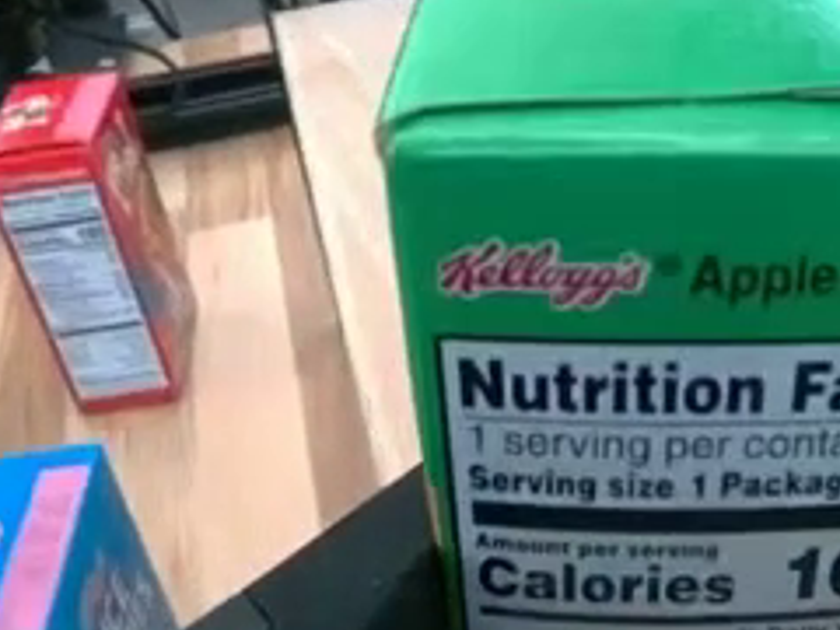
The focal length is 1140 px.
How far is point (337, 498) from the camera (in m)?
0.429
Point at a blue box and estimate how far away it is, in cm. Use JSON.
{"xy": [15, 600], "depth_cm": 23.8}
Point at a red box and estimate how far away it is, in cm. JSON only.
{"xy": [61, 169], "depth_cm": 41.7}
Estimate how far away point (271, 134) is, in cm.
68.2
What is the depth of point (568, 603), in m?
0.086
